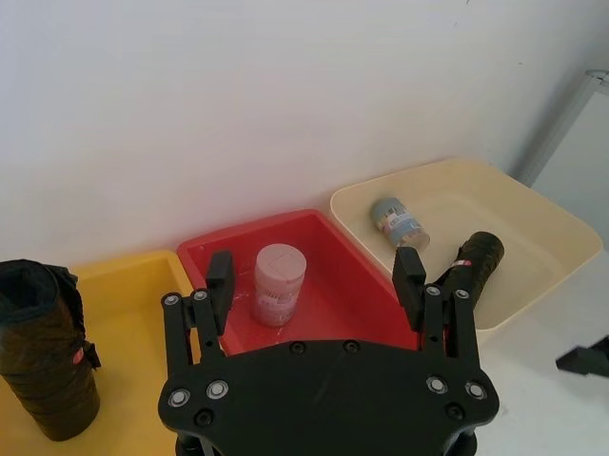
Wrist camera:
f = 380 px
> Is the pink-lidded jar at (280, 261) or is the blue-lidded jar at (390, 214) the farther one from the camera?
Farther: the blue-lidded jar
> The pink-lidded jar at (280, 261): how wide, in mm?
Best guess: 47 millimeters.
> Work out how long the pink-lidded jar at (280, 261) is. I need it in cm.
9.1 centimeters.
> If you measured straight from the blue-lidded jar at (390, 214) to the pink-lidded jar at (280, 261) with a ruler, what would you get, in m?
About 0.245 meters.
